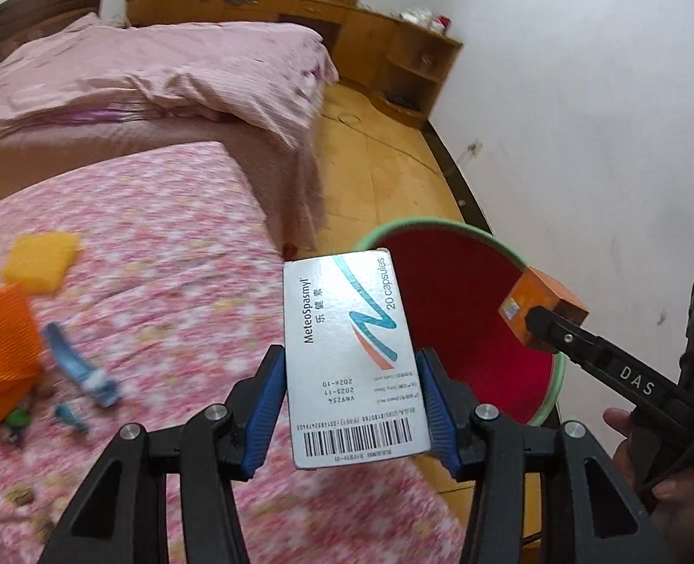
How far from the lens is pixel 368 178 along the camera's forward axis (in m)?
1.484

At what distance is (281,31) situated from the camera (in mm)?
1231

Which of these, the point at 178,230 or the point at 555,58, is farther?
the point at 555,58

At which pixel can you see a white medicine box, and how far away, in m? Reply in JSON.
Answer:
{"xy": [350, 354], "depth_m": 0.112}

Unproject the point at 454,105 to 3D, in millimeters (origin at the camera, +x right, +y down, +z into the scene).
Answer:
(698, -1149, 1684)

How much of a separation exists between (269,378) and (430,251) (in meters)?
0.281

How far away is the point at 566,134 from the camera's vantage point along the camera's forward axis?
2.732 feet

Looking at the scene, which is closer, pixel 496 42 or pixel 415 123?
pixel 496 42

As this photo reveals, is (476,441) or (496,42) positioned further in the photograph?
(496,42)

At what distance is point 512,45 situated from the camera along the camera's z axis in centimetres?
108.2

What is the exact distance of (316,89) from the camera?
3.000 ft

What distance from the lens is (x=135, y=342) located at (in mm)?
174

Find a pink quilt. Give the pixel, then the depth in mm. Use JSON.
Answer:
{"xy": [159, 78], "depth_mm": 519}

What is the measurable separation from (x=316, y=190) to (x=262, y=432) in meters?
0.721

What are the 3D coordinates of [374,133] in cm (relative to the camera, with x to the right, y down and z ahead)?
(18.0, -98.2, 187.8)

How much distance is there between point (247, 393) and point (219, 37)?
63.65 inches

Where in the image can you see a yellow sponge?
(42, 261)

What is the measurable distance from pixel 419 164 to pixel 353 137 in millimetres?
437

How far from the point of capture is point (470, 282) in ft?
1.187

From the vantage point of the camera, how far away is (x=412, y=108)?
2189 mm

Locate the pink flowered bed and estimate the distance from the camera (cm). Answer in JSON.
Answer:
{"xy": [159, 254], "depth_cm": 22.3}
